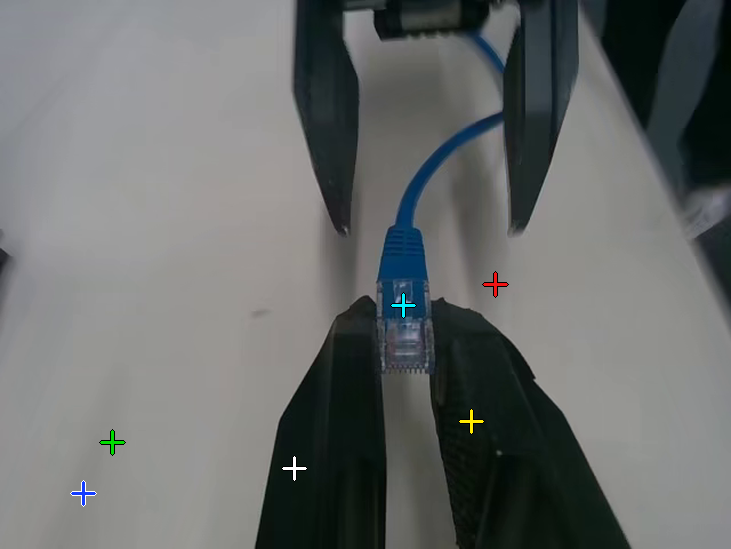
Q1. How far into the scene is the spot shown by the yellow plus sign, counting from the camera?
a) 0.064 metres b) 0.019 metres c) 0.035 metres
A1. a

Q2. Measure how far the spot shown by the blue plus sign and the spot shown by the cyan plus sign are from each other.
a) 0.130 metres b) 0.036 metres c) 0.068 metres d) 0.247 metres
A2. a

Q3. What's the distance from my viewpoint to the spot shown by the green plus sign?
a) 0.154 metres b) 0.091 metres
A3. a

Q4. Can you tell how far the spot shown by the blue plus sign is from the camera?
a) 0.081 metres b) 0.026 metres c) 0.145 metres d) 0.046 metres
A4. c

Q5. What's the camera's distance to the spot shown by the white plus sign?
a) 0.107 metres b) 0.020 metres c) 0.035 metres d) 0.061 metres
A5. d

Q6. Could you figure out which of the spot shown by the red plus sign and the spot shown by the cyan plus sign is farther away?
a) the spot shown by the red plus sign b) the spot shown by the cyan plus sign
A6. a

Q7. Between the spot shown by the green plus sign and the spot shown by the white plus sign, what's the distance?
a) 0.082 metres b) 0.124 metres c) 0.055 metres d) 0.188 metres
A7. b

